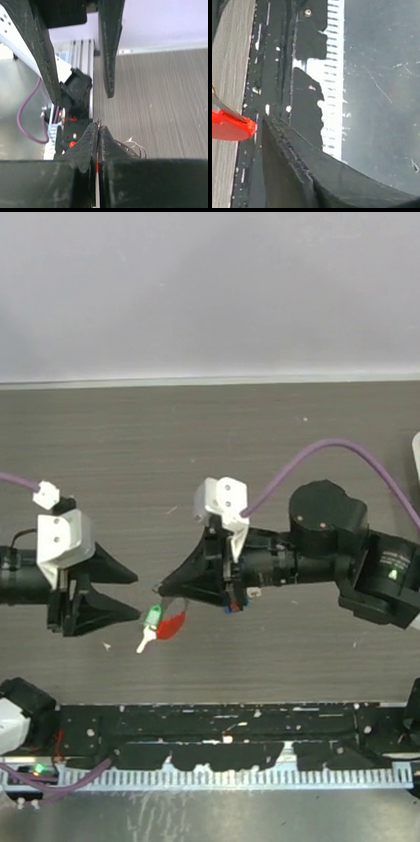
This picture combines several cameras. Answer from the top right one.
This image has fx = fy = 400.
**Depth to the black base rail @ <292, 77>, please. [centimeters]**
53.7 cm

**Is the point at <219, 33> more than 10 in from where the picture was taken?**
Yes

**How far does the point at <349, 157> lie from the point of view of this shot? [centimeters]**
52.5 cm

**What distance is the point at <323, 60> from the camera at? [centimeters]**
56.0 cm

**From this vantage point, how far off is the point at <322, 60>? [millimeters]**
559 mm

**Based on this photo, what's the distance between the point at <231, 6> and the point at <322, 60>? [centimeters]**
14.6 cm

